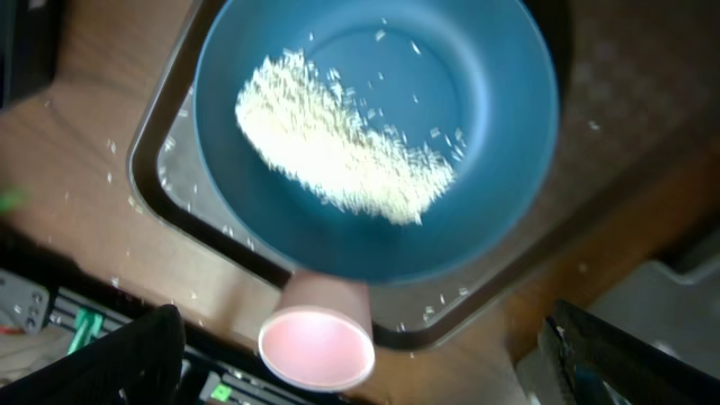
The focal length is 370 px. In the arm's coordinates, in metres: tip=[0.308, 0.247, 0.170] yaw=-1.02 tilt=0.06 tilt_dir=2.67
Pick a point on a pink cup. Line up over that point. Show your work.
Pink cup: pixel (316, 332)
Spot straight below the gripper: (370, 140)
Error right in the picture ≈ -0.034 m
Error up in the picture ≈ -0.125 m
Picture right, in the arm's axes = (cos(yaw), sin(yaw)) = (cos(-1.02), sin(-1.02)) = (0.523, -0.852)
Picture up, in the arm's axes = (-sin(yaw), cos(yaw)) = (0.852, 0.523)
Move = error right × picture right + error up × picture up = -0.034 × (0.523, -0.852) + (-0.125) × (0.852, 0.523) = (-0.124, -0.036) m
Goal = tip + move = (0.308, 0.247) + (-0.124, -0.036) = (0.184, 0.211) m
Length of the move = √((-0.124)² + (-0.036)²) = 0.129 m
Lined up before moving (within 0.02 m)? 0.129 ≥ 0.02, so no
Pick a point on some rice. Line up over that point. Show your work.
Rice: pixel (376, 178)
Spot straight below the gripper: (370, 140)
Error right in the picture ≈ 0.005 m
Error up in the picture ≈ -0.029 m
Picture right, in the arm's axes = (cos(yaw), sin(yaw)) = (cos(-1.02), sin(-1.02)) = (0.523, -0.852)
Picture up, in the arm's axes = (-sin(yaw), cos(yaw)) = (0.852, 0.523)
Move = error right × picture right + error up × picture up = 0.005 × (0.523, -0.852) + (-0.029) × (0.852, 0.523) = (-0.022, -0.019) m
Goal = tip + move = (0.308, 0.247) + (-0.022, -0.019) = (0.286, 0.228) m
Length of the move = √((-0.022)² + (-0.019)²) = 0.029 m
Lined up before moving (within 0.02 m)? 0.029 ≥ 0.02, so no
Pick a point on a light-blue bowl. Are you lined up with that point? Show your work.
Light-blue bowl: pixel (478, 78)
Spot straight below the gripper: (370, 140)
Error right in the picture ≈ 0.066 m
Error up in the picture ≈ 0.042 m
Picture right, in the arm's axes = (cos(yaw), sin(yaw)) = (cos(-1.02), sin(-1.02)) = (0.523, -0.852)
Picture up, in the arm's axes = (-sin(yaw), cos(yaw)) = (0.852, 0.523)
Move = error right × picture right + error up × picture up = 0.066 × (0.523, -0.852) + 0.042 × (0.852, 0.523) = (0.070, -0.034) m
Goal = tip + move = (0.308, 0.247) + (0.070, -0.034) = (0.378, 0.213) m
Length of the move = √(0.070² + (-0.034)²) = 0.078 m
Lined up (within 0.02 m)? 0.078 ≥ 0.02, so no
